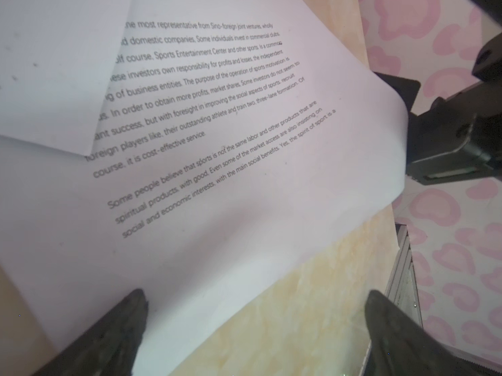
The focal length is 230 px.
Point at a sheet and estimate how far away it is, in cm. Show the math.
Position in the image: (246, 156)
Opposite edges: (12, 280), (334, 37)
Apparent size = √((334 − 12)² + (280 − 37)²) = 403 px
Physical size ≈ 25.0 cm
Distance = focal length × physical size / apparent size = 230 × 25.0 / 403 = 14.3 cm
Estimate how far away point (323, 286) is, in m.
0.193
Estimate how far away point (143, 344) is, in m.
0.091
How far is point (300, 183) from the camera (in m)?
0.163
